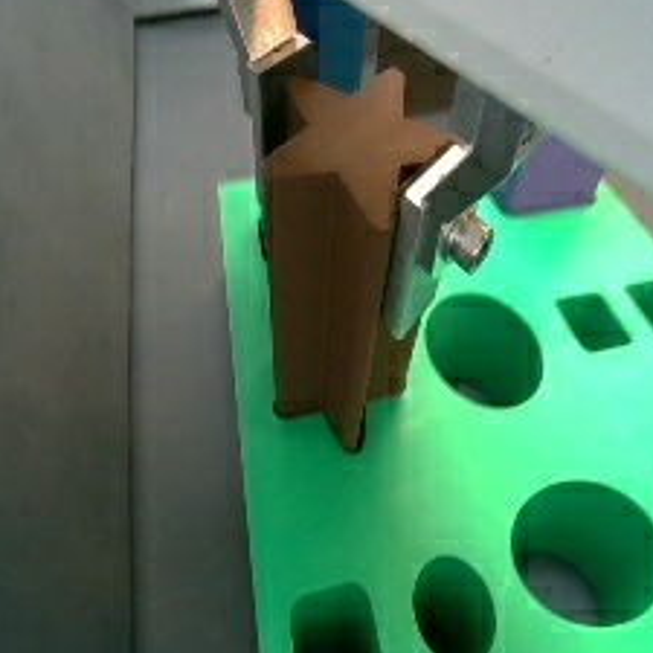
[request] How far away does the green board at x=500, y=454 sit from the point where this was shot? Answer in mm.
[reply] ~183 mm
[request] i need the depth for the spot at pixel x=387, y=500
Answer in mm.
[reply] ~171 mm
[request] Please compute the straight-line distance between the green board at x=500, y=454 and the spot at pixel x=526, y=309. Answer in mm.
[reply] ~67 mm
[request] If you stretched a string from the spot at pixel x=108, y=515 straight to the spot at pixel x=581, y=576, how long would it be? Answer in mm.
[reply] ~217 mm
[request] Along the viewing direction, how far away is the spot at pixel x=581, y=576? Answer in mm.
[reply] ~208 mm
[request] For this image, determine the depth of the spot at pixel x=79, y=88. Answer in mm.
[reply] ~343 mm
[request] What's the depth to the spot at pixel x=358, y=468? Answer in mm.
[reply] ~178 mm
